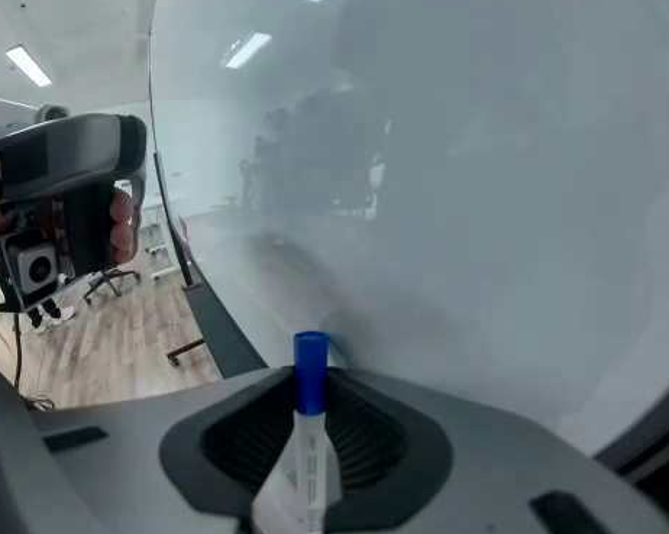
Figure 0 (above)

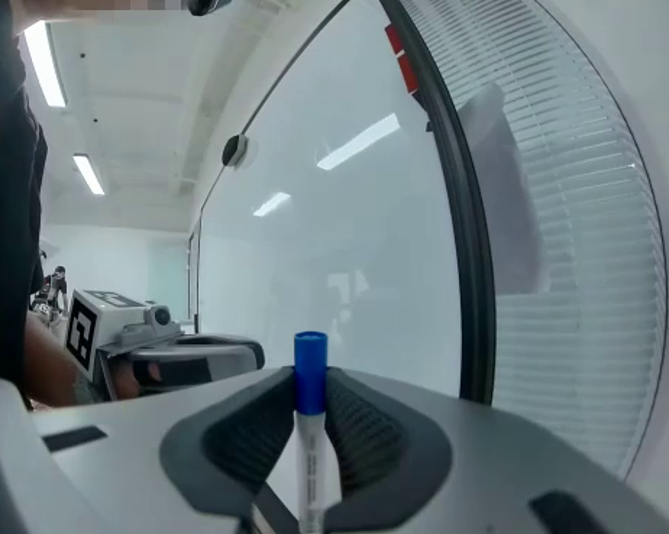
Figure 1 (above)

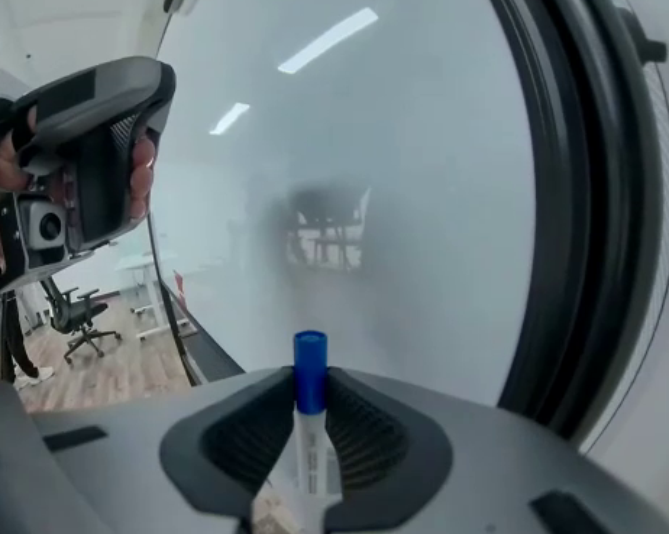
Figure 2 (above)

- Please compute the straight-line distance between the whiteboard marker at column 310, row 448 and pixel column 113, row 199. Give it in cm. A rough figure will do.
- 19 cm
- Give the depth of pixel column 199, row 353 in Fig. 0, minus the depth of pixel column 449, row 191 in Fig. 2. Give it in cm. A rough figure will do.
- 118 cm
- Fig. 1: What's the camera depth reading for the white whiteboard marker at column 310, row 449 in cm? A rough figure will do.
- 10 cm
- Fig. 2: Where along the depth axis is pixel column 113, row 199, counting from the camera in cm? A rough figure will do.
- 9 cm
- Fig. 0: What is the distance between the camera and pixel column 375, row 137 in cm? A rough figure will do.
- 7 cm
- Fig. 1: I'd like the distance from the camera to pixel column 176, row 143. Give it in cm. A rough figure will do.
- 250 cm
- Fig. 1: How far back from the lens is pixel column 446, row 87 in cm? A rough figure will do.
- 14 cm
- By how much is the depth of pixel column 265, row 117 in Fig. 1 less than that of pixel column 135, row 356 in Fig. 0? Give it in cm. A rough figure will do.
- 74 cm
